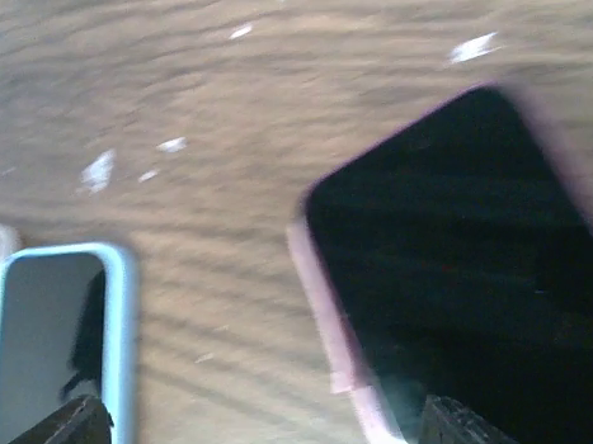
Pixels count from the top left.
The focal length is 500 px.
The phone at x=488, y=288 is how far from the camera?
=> 5.1 inches.
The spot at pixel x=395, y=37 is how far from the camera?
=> 6.9 inches.
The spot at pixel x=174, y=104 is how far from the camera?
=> 8.3 inches.
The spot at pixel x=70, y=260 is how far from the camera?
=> 8.0 inches.
